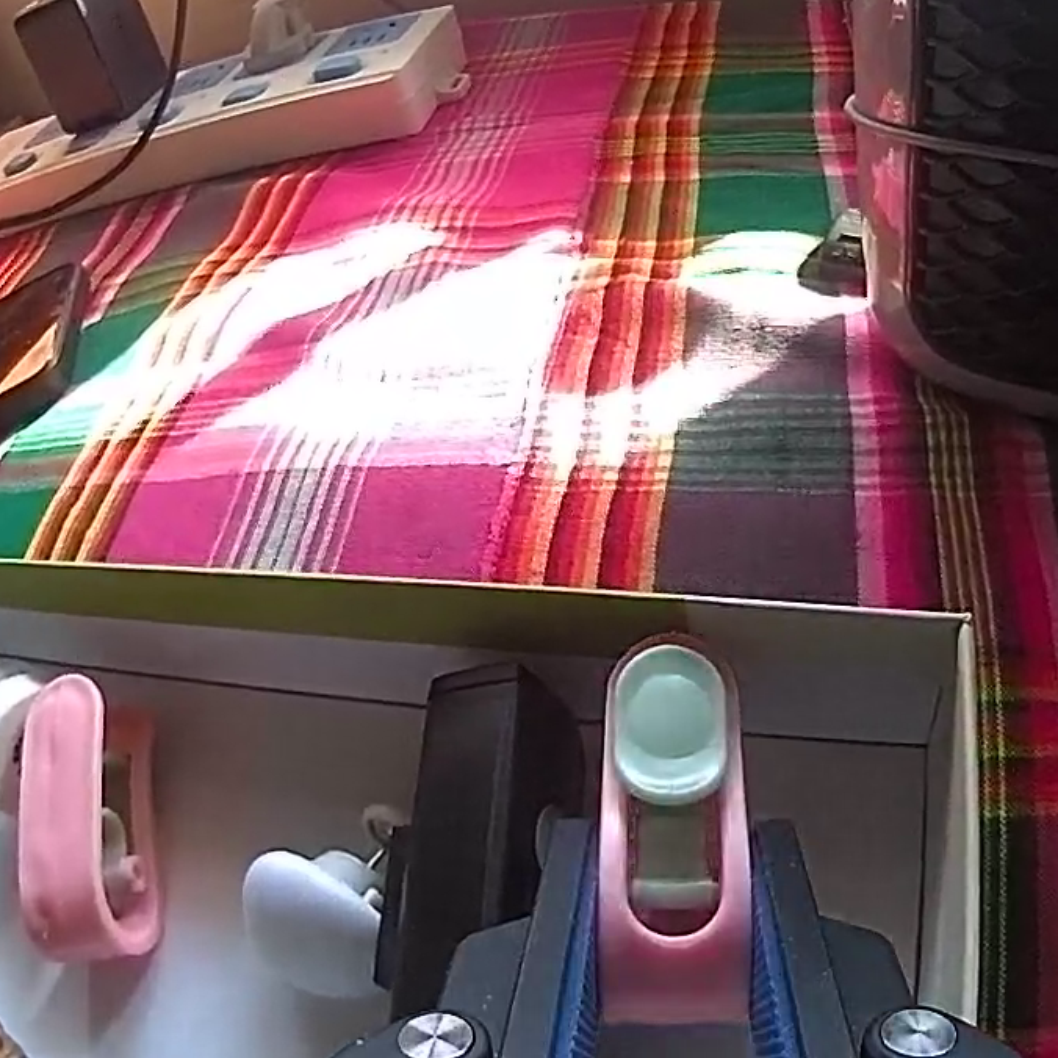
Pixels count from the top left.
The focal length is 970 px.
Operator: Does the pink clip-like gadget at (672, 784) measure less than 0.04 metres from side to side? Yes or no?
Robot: Yes
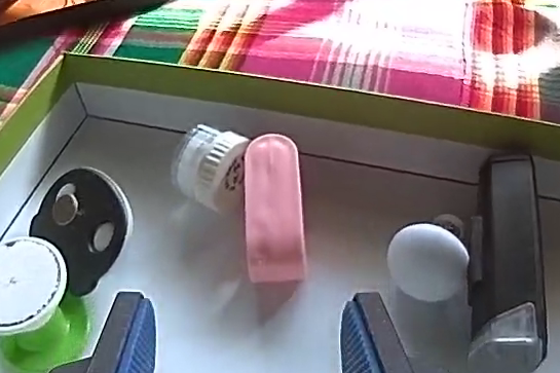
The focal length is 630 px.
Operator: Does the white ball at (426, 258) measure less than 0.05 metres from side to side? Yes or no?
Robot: Yes
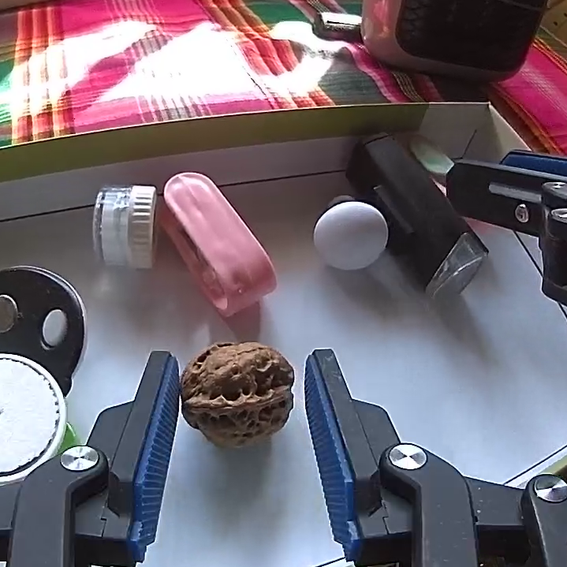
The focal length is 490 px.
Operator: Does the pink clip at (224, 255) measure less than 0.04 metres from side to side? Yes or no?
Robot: Yes
